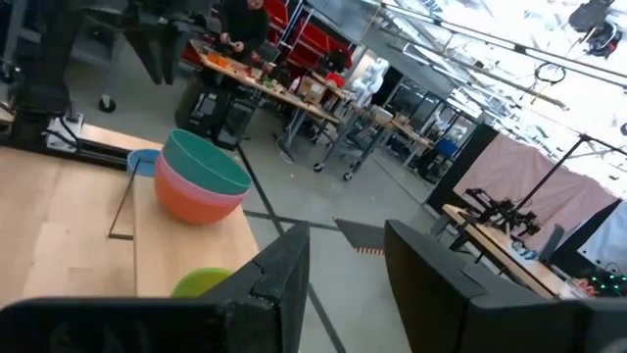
Question: Horizontally in the image, which side of the red bowl @ (192, 211) is the gripper on?
Answer: Right

Question: Is the straight-line separation between the pink bowl @ (188, 187) and the gripper's fingertips at most 30 cm?
Answer: No

